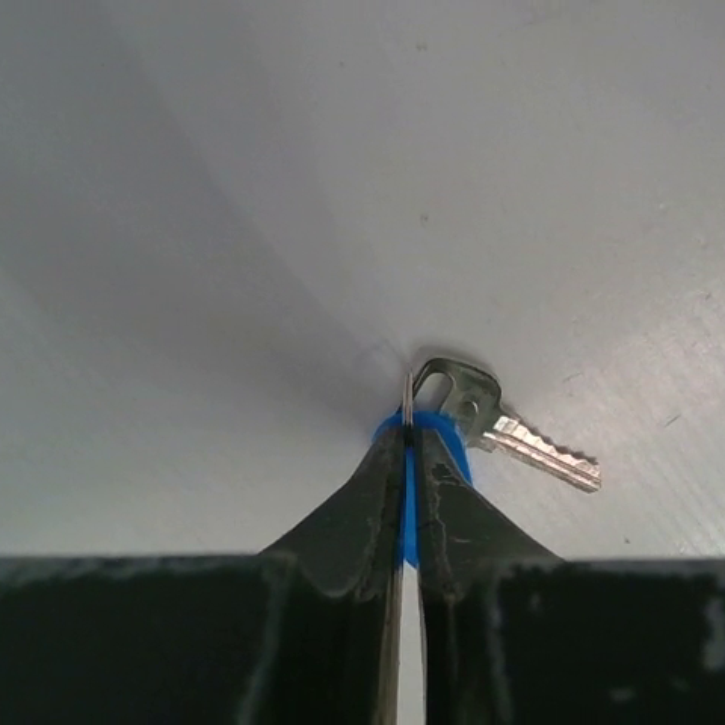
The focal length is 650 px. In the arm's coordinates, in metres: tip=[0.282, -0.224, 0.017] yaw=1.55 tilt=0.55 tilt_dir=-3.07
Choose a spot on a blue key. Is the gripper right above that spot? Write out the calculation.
Blue key: at (500, 425)
Where the gripper would land: (410, 431)
Error right in the image ≈ 0.022 m
Error up in the image ≈ 0.002 m
Image right, in the arm's axes = (cos(yaw), sin(yaw)) = (cos(1.55), sin(1.55)) = (0.021, 1.000)
Image up, in the arm's axes = (-sin(yaw), cos(yaw)) = (-1.000, 0.021)
Move = error right * image right + error up * image up = 0.022 * (0.021, 1.000) + 0.002 * (-1.000, 0.021) = (-0.002, 0.022) m
Target = tip + move = (0.282, -0.224) + (-0.002, 0.022) = (0.280, -0.202) m
Distance to move = sqrt((-0.002)^2 + 0.022^2) = 0.022 m
Lined up (within 0.02 m)? 0.022 >= 0.02, so no
